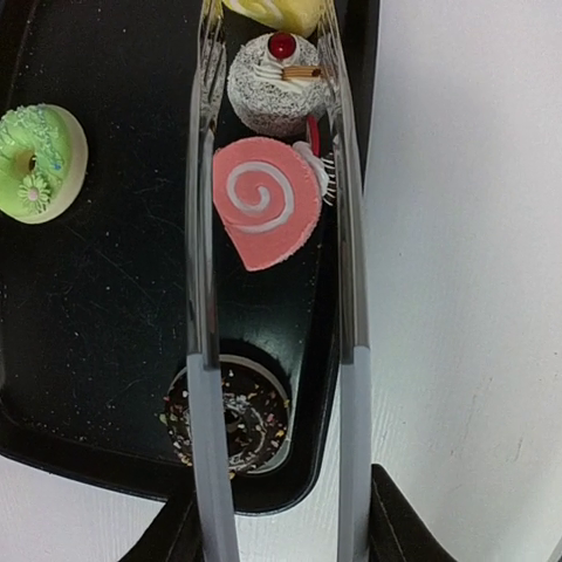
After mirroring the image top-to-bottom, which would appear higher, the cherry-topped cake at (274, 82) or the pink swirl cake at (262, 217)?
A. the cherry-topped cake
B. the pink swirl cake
B
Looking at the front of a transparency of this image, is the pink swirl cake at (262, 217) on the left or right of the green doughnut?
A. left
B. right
B
